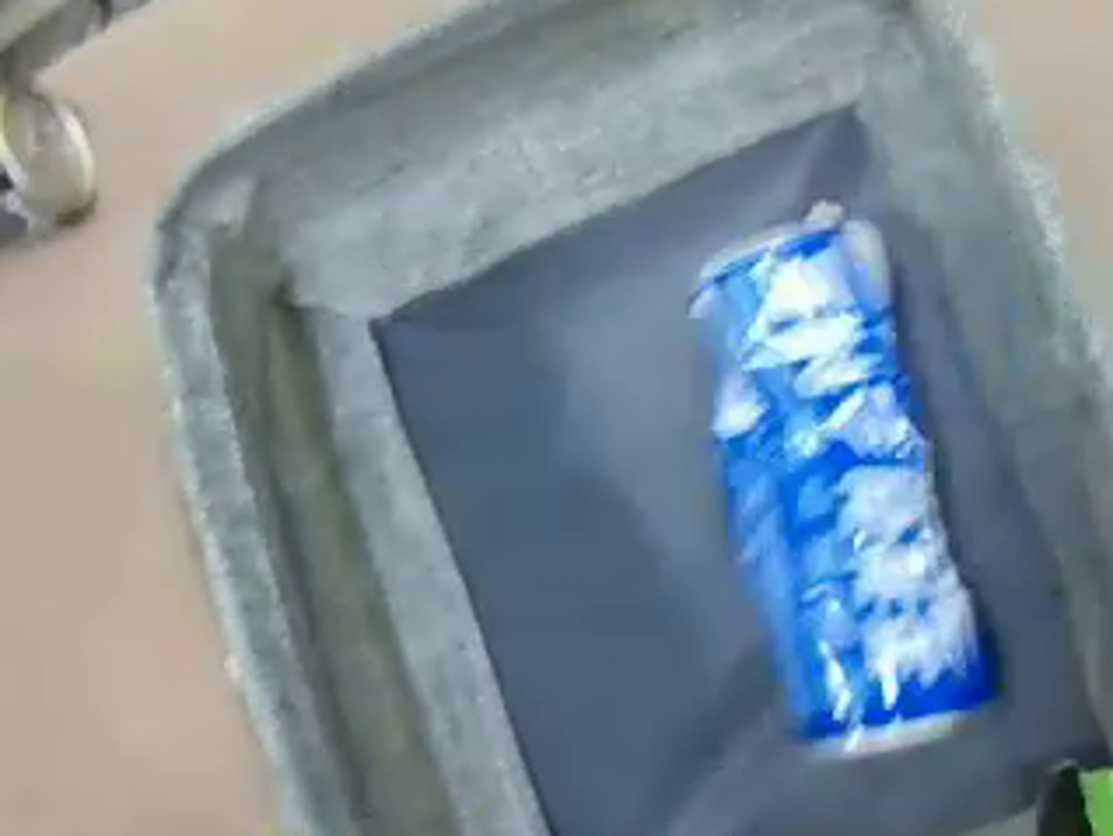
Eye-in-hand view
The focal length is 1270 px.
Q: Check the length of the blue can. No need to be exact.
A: 0.13 m end to end.
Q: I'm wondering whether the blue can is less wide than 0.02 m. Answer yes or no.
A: No
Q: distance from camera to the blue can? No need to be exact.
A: Depth: 0.29 m.
